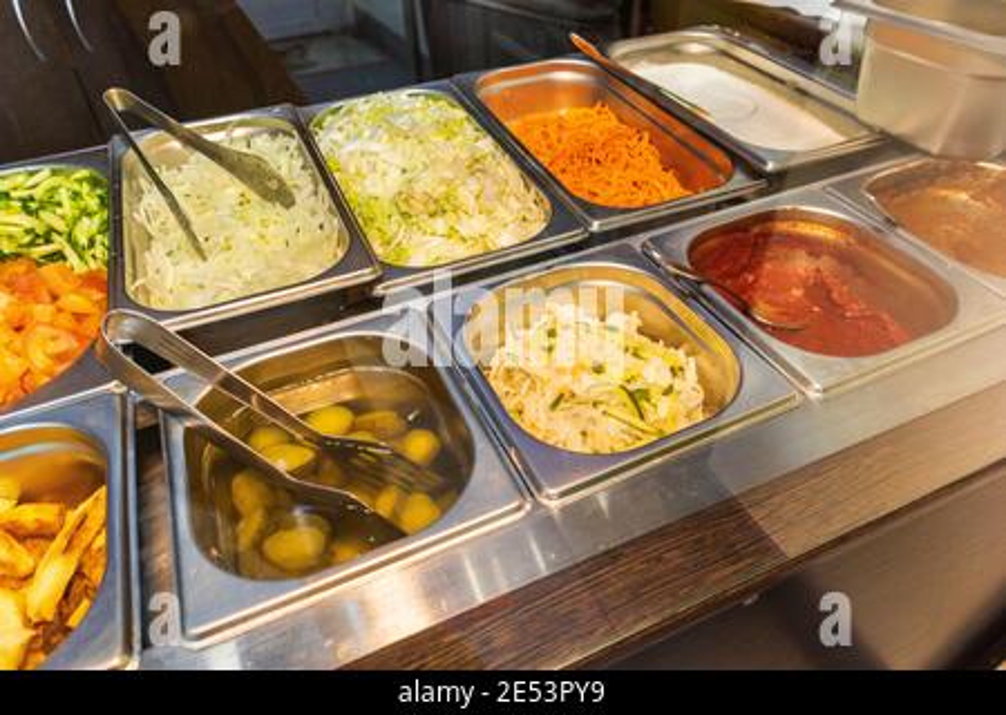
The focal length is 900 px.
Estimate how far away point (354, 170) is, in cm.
73.4
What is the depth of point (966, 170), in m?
0.70
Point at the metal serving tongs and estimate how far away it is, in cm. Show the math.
Pixel: (262, 405)
Opposite edges: (101, 334), (437, 490)
Size in the image = sqrt((437 - 101)^2 + (490 - 334)^2) = 370 px
Real size ≈ 20.2 cm
Depth = focal length * real size / size in the image = 900 * 20.2 / 370 = 49.1 cm
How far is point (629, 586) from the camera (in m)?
0.43
